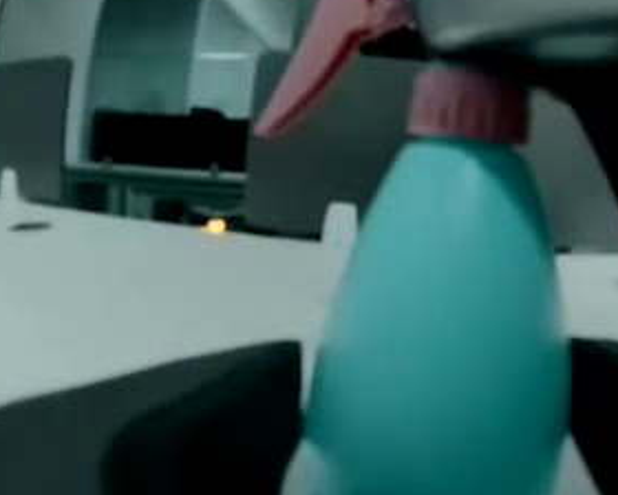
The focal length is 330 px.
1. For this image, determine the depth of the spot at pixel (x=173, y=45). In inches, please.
It's about 50 in away.
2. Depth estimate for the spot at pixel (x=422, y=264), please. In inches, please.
Roughly 3 in.
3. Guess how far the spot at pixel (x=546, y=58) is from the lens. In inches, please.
The camera is 2 in from the spot at pixel (x=546, y=58).
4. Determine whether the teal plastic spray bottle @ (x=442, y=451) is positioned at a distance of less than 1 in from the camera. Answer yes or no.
No.
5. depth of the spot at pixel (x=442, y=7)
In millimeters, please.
Around 60 mm.
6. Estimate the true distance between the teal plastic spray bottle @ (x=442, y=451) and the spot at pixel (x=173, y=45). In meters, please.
My estimate is 1.61 m.
